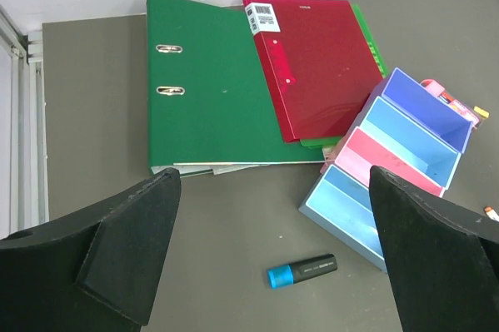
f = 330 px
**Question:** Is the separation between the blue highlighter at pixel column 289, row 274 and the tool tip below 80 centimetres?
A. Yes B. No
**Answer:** A. Yes

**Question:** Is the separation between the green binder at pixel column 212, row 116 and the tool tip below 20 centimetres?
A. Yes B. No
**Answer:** B. No

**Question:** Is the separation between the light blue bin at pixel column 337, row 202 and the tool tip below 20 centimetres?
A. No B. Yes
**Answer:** A. No

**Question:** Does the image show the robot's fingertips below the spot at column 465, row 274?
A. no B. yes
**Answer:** A. no

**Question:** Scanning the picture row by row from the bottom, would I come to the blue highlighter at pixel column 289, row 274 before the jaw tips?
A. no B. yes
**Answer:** B. yes

